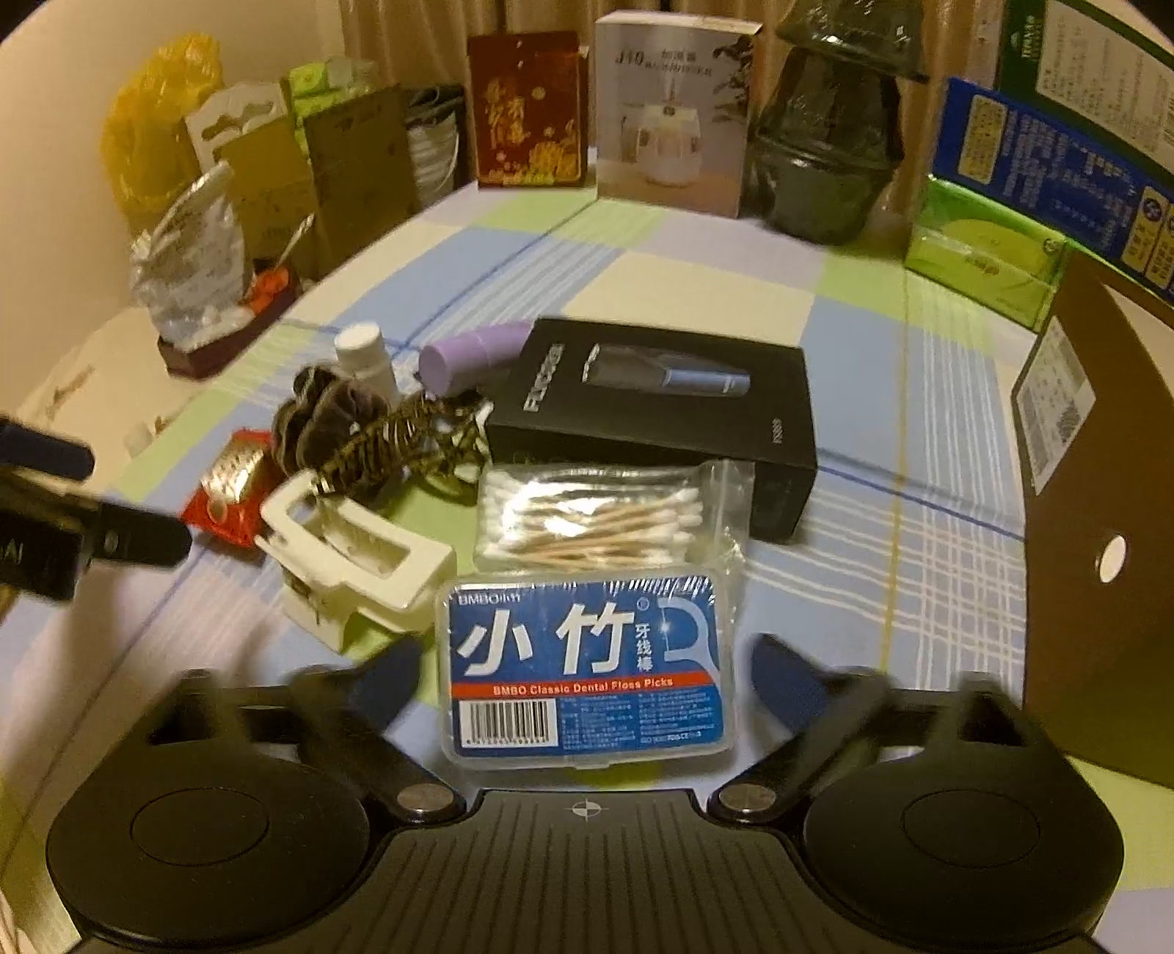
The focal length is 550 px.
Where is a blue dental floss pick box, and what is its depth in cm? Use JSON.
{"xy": [593, 671], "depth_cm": 14.3}
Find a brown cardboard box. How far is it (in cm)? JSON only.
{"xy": [356, 180], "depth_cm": 93.8}
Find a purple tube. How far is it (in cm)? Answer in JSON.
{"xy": [454, 365], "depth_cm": 23.8}
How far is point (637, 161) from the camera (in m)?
0.415
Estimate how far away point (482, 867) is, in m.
0.046
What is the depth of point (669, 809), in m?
0.057
